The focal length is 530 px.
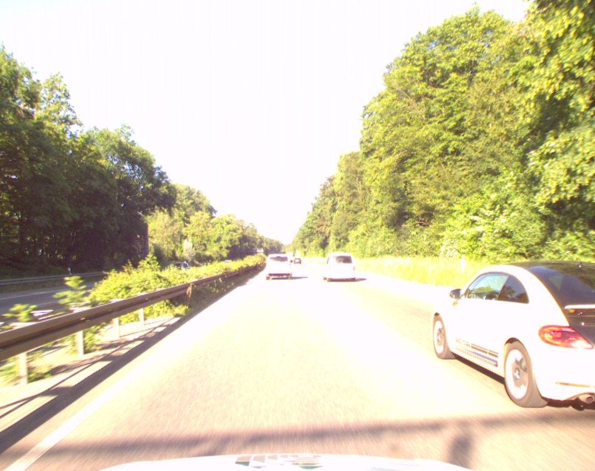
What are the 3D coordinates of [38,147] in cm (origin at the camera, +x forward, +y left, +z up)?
(3263, 1649, 549)

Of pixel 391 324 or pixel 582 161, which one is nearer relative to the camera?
pixel 391 324

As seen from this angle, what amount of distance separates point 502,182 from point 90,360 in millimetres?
22908

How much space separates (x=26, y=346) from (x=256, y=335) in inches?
196

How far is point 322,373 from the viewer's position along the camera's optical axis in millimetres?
6869

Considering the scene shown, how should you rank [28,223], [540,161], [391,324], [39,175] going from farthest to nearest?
[28,223], [39,175], [540,161], [391,324]

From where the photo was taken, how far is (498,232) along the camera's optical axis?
27.6 meters

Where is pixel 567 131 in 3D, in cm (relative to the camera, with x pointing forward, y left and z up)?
(2071, -1017, 387)

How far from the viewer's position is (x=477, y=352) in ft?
21.8

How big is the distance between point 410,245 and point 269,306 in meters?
31.9

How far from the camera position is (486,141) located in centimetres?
3652

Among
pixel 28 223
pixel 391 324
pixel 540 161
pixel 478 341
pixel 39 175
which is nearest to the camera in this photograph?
pixel 478 341

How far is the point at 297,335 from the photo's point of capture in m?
10.4

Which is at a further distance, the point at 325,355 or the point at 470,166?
the point at 470,166

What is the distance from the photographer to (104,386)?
6110mm

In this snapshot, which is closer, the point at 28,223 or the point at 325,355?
the point at 325,355

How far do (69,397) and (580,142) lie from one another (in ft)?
59.8

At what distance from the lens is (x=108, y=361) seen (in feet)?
25.6

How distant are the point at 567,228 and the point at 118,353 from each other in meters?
19.1

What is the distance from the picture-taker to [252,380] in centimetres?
658

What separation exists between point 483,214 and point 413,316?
19143mm

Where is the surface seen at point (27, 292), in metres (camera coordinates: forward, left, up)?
(30.13, 16.06, -3.37)

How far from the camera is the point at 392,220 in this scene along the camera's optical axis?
50836 millimetres
